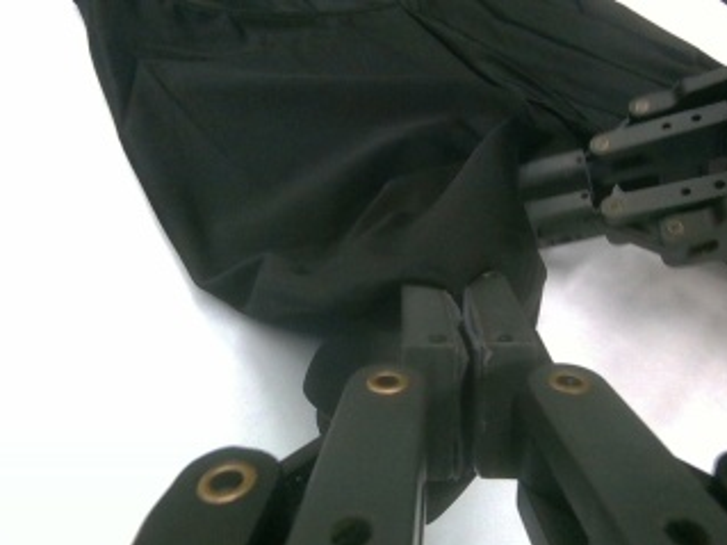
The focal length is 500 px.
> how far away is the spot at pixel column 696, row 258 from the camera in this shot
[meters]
0.152m
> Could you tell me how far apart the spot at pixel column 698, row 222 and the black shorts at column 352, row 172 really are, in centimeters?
12.5cm
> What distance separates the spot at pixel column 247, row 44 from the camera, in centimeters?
23.9cm
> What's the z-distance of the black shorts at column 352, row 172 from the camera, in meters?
0.201m
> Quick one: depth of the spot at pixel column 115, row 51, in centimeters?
21.6cm
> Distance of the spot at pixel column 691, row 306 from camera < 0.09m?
no
